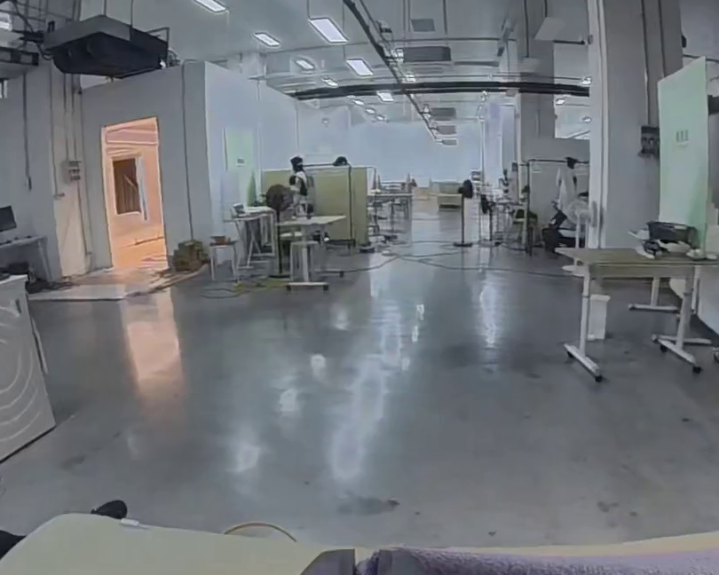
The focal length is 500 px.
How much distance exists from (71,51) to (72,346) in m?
4.122

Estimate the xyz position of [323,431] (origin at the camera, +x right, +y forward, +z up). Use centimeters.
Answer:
(-17.8, 236.8, -69.6)

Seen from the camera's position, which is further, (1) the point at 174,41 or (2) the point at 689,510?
(1) the point at 174,41

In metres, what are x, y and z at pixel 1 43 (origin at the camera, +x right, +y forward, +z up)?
(-4.858, 5.291, 3.434)

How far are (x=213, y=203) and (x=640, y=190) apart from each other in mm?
5471

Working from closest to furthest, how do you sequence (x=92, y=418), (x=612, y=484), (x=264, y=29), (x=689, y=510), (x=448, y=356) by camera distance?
(x=689, y=510), (x=612, y=484), (x=92, y=418), (x=448, y=356), (x=264, y=29)

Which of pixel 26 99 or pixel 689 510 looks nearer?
pixel 689 510

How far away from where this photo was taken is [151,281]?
6.236 meters

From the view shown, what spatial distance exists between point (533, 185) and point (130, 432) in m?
5.966

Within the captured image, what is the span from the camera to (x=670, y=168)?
373.2 cm

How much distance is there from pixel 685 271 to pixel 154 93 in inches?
273.75

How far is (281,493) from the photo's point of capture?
1.872m

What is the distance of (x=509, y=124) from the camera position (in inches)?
260.71

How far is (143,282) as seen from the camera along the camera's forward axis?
20.499 ft

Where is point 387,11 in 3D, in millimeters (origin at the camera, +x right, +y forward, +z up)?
(371, 6778, 4080)

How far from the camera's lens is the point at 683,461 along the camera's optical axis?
5.983 ft

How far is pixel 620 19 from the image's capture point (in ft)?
16.030

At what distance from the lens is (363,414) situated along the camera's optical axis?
2.550m

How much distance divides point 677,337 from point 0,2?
741.5 cm

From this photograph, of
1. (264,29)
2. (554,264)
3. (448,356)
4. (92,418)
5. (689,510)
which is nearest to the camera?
(689,510)

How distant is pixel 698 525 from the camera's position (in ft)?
4.600

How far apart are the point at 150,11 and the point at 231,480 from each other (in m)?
6.775

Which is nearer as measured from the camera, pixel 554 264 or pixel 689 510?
pixel 689 510
